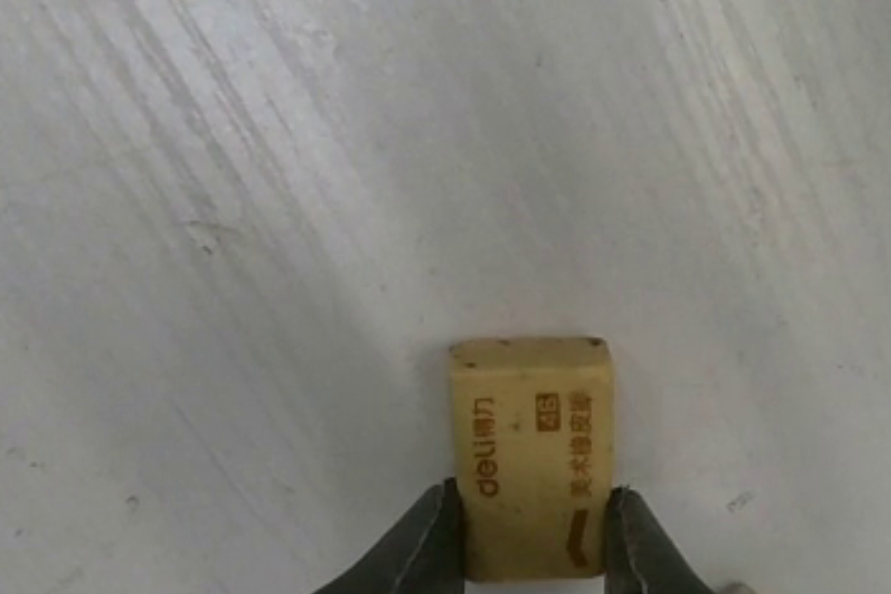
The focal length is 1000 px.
Edge to edge, how wide is the small yellow eraser @ (x=526, y=458)? I need it in cm. Leave out the unit.
=> 2.2
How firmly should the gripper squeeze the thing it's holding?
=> Use a gentle but steady grip, since it is likely soft enough to dent if squeezed too hard.
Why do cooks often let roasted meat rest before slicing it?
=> Resting helps the meat keep more of its juices when it is cut.
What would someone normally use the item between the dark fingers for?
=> It is normally used to rub out pencil marks on paper.
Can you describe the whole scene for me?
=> Two dark gripper fingers reach in from the bottom of the photo, on either side of a yellowish block with brown printing. Behind it is a pale grey surface with streaks and small scuff marks, and it is otherwise mostly empty.
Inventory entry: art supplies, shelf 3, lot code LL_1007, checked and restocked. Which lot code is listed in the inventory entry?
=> LL_1007
